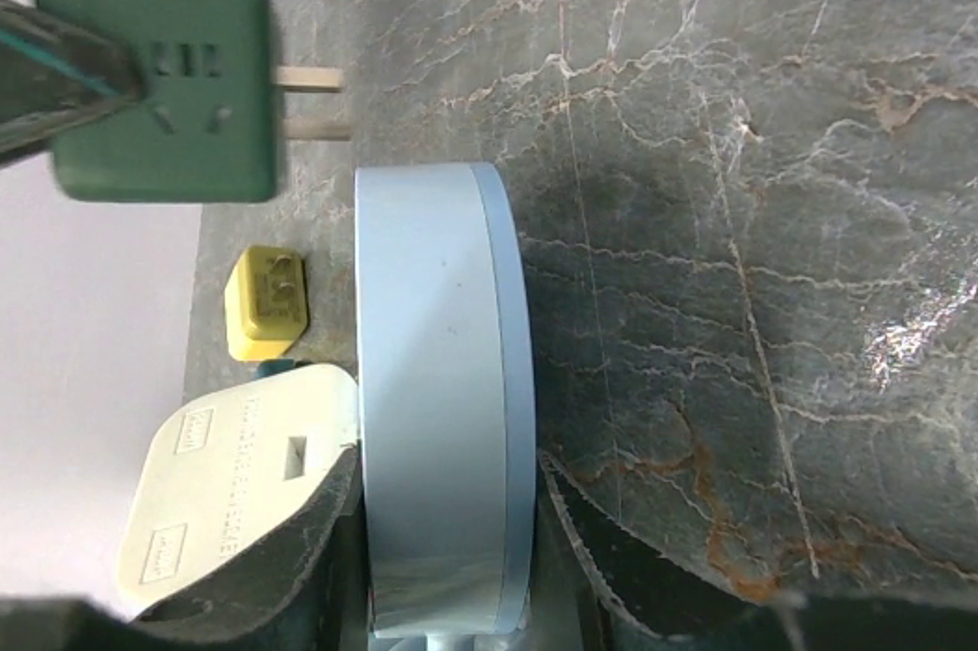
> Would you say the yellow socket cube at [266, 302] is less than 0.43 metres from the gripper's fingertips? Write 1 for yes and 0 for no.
1
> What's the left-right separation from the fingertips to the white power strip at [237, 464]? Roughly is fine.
Maybe 5 centimetres left.
